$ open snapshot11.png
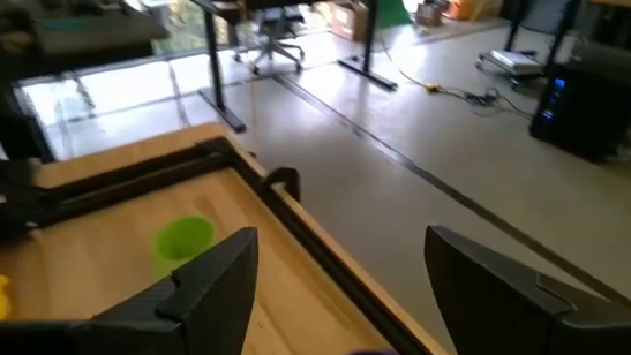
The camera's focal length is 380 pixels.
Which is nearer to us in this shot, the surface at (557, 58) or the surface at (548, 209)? the surface at (548, 209)
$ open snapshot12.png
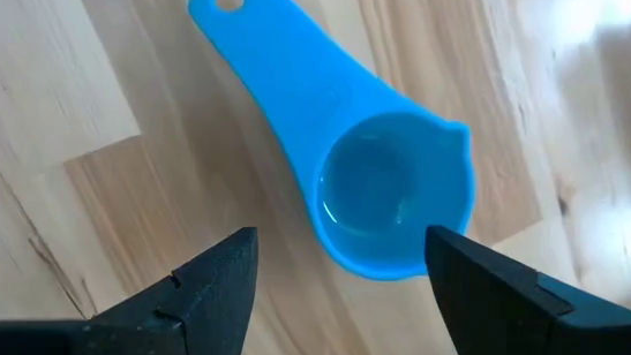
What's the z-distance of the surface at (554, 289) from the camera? 0.07 m
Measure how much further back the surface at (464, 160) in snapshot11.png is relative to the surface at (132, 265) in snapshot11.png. 1.87 m
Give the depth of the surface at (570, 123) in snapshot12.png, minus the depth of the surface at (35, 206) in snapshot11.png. -0.35 m
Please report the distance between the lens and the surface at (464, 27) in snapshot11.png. 4.97 m
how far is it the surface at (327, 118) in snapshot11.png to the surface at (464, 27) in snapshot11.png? 3.27 m
